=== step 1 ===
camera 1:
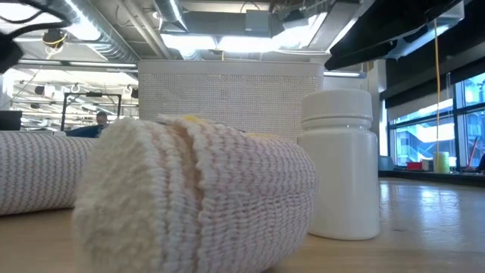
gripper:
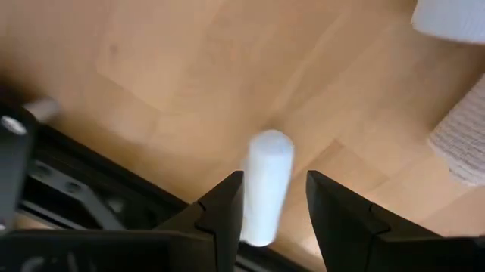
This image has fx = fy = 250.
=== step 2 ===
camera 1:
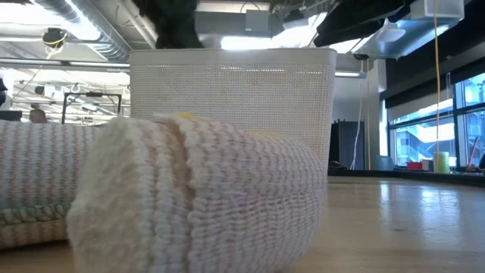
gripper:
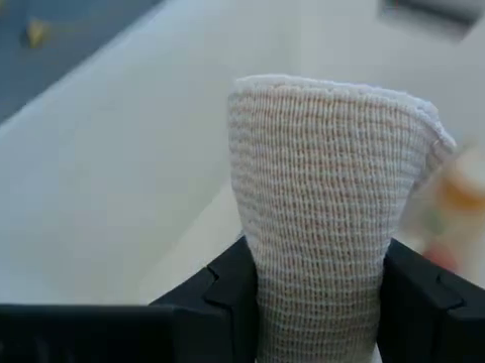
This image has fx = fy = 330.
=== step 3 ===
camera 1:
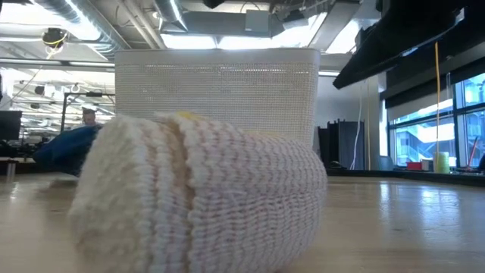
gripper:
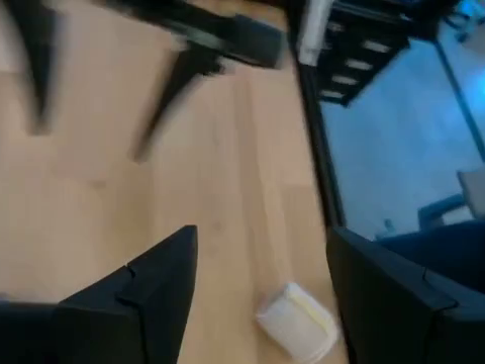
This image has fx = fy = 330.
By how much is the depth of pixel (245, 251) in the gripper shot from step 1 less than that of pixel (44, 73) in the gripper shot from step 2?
2186 mm

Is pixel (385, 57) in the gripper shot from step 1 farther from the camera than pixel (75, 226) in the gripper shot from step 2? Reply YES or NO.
NO

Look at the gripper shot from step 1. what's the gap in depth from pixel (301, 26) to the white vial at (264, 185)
Approx. 22 mm

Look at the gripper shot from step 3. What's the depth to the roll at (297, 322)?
Approx. 282 mm

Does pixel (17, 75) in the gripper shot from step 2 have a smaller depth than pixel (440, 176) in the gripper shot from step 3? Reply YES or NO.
NO

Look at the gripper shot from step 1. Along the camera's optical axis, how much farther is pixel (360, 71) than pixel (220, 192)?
Approx. 41 mm

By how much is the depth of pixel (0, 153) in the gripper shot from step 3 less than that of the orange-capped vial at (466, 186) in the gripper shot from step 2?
92 mm

